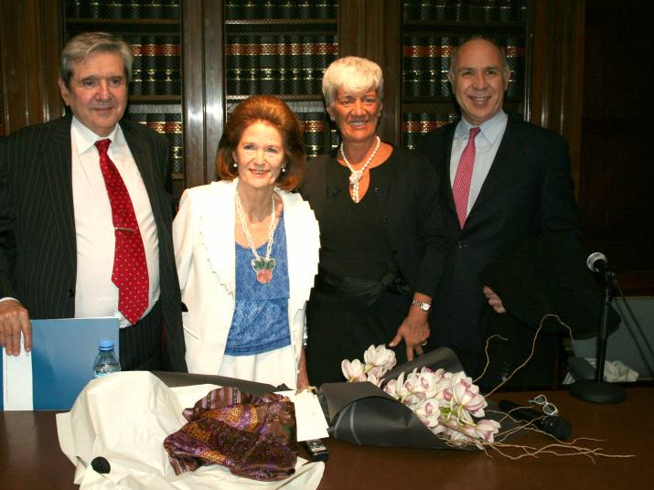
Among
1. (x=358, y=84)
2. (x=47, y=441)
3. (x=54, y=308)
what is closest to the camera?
(x=47, y=441)

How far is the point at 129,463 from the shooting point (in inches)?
47.0

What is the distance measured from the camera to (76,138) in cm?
206

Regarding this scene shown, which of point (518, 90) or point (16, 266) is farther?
point (518, 90)

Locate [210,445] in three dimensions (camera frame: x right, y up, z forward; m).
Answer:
(-0.22, -0.38, 1.25)

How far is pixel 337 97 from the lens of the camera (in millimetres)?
2400

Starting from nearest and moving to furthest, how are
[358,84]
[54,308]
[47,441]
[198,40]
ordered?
[47,441], [54,308], [358,84], [198,40]

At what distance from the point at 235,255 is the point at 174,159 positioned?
1582mm

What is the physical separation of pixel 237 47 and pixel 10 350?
232cm

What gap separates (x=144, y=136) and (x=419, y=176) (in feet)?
3.25

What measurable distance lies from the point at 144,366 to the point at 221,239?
19.0 inches

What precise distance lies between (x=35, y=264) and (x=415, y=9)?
7.97 ft

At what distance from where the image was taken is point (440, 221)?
2.43m

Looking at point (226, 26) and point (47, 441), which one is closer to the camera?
point (47, 441)

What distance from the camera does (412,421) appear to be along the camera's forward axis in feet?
4.44

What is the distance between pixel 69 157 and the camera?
2005 mm

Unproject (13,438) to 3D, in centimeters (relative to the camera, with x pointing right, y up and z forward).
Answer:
(-69, -43, 142)

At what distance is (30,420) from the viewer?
59.5 inches

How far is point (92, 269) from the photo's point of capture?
6.45 ft

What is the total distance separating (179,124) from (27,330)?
2.11 metres

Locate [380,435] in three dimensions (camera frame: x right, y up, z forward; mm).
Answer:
(112, -397, 1379)

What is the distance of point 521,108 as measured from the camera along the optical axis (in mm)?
3611

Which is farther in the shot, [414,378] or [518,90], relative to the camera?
[518,90]
